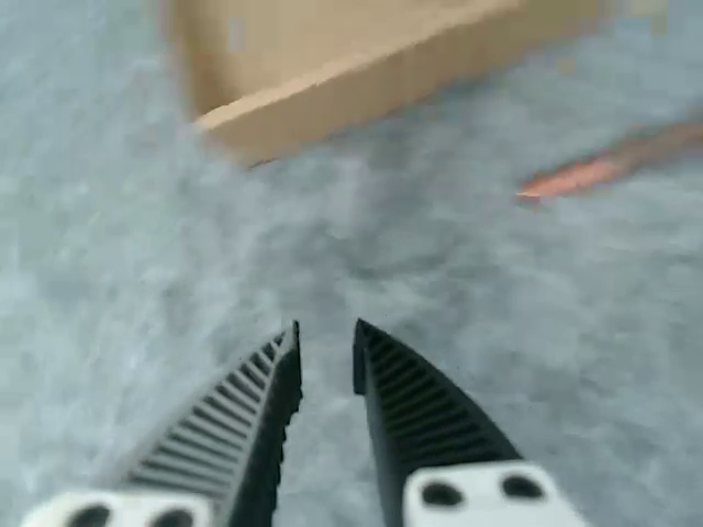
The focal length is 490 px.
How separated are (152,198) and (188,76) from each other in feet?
0.167

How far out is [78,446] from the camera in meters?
0.191

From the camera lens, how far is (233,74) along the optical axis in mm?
205

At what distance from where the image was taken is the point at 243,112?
0.555 ft

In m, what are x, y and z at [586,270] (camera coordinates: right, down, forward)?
(0.080, 0.002, 0.169)

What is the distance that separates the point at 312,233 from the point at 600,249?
0.101 meters

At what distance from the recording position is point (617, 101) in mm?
177

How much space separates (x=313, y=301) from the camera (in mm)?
183

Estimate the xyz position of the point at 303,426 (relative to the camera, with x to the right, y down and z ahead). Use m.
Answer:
(-0.016, 0.058, 0.177)

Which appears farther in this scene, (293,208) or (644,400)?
(293,208)

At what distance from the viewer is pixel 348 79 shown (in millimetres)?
167

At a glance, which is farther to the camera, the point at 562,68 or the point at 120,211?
the point at 120,211

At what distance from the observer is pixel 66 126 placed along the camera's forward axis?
216 millimetres

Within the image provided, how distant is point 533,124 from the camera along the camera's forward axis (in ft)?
0.593

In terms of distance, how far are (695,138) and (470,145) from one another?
75 millimetres

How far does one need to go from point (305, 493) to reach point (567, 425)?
91mm

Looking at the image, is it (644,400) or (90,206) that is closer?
(644,400)
